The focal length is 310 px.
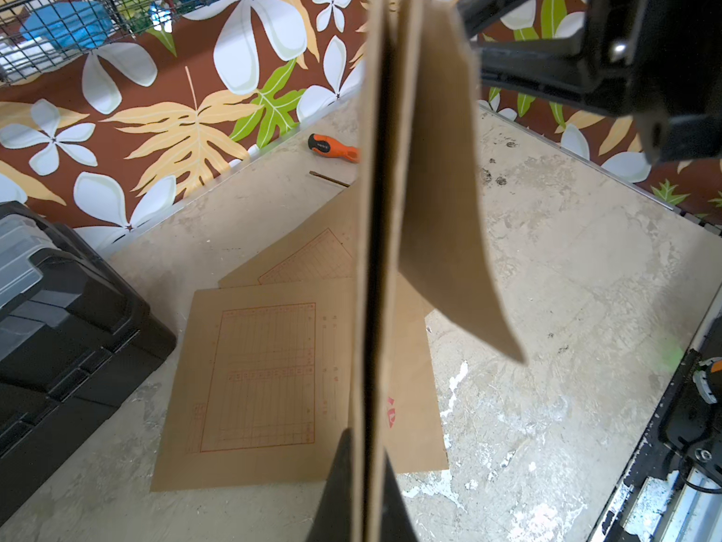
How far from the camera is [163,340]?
41.3cm

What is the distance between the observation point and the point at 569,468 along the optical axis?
35.0 centimetres

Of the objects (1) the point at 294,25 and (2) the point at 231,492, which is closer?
(2) the point at 231,492

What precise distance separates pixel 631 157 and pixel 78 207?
948mm

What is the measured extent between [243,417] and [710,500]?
1.701 feet

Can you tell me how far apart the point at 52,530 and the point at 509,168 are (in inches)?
30.98

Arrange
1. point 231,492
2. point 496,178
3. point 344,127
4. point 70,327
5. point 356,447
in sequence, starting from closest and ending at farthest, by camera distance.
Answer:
point 356,447, point 70,327, point 231,492, point 496,178, point 344,127

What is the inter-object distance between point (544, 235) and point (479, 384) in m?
0.258

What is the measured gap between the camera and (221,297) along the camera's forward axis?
0.472 m

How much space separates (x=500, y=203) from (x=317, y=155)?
1.142 feet

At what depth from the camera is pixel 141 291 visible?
0.489m

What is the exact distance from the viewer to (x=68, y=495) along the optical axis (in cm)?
36.3

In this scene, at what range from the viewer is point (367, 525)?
2.74 inches

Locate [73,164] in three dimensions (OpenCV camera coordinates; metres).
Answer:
(-0.420, -0.146, 0.462)

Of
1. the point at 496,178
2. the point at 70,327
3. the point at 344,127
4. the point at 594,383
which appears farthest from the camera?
the point at 344,127

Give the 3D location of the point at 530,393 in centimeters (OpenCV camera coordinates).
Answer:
(21.0, 14.2, 38.8)

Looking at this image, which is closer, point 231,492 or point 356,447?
point 356,447

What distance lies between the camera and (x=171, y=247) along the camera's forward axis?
1.732ft

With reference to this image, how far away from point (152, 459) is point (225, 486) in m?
0.098

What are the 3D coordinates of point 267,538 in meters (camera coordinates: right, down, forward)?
(-0.099, 0.264, 0.334)

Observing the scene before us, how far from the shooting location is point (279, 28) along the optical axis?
553 mm

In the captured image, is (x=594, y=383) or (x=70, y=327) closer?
(x=70, y=327)

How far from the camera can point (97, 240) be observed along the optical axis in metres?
0.547
